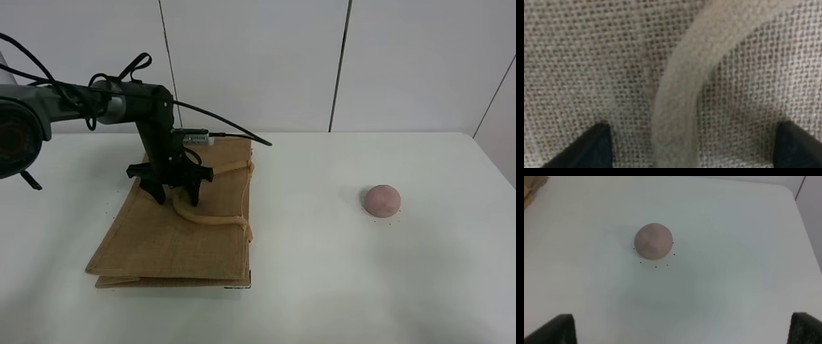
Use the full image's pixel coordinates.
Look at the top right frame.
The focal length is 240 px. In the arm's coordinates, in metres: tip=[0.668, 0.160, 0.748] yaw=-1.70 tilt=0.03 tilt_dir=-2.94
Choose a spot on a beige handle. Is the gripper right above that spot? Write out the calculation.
Beige handle: pixel (684, 79)
Where the gripper would land: (693, 141)
Offset right in the picture ≈ -0.005 m
Offset up in the picture ≈ 0.033 m
Picture right, in the arm's axes = (cos(yaw), sin(yaw)) = (cos(-1.70), sin(-1.70)) = (-0.129, -0.992)
Picture up, in the arm's axes = (-sin(yaw), cos(yaw)) = (0.992, -0.129)
Move = offset right × picture right + offset up × picture up = -0.005 × (-0.129, -0.992) + 0.033 × (0.992, -0.129) = (0.033, 0.001) m
Goal = tip + move = (0.668, 0.160) + (0.033, 0.001) = (0.701, 0.161) m
Distance to move = √(0.033² + 0.001²) = 0.033 m
Lined up (within 0.02 m)? 0.033 ≥ 0.02, so no
